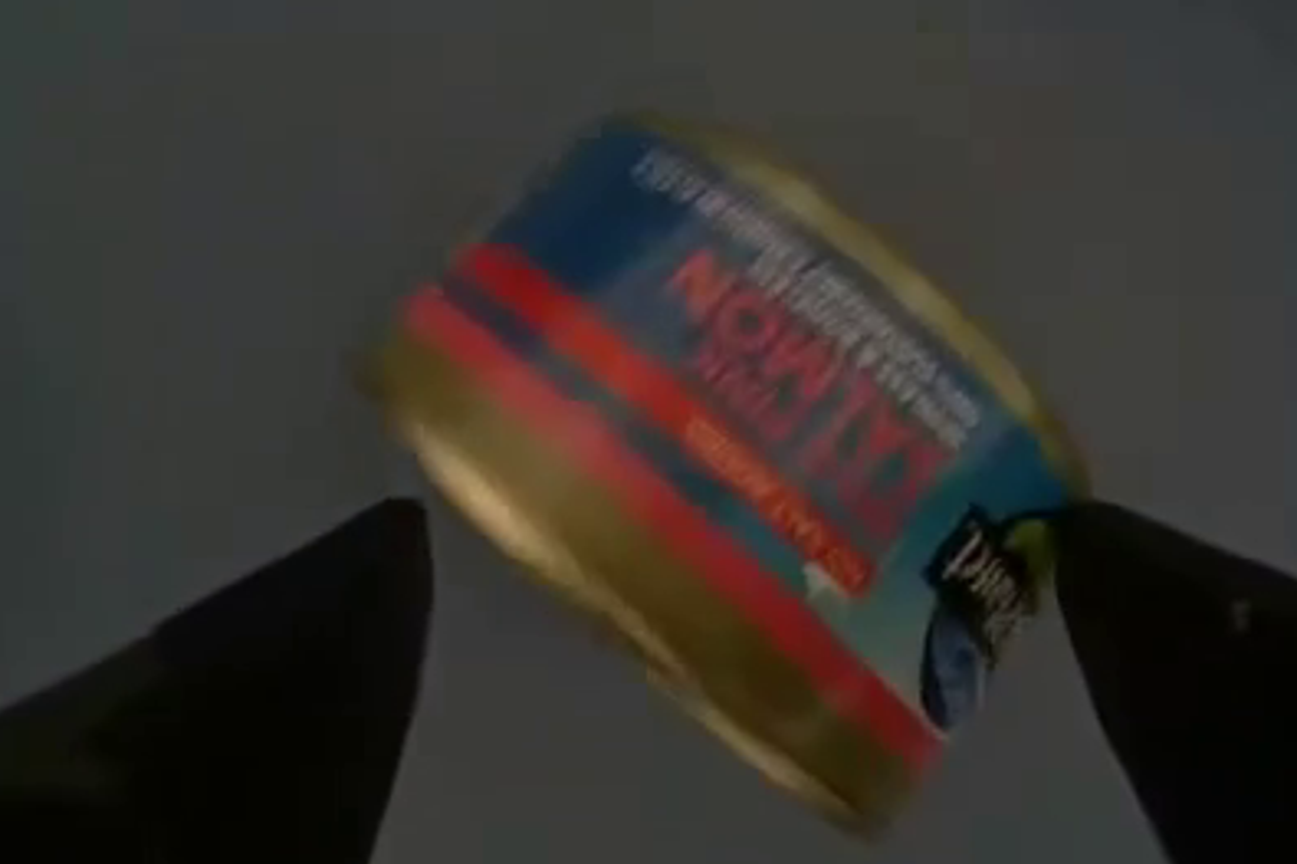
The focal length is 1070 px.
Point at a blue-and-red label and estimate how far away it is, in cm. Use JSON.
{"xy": [720, 458], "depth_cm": 9.1}
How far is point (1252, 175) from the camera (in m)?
0.19
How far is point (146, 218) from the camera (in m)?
0.17
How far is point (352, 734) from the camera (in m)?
0.09
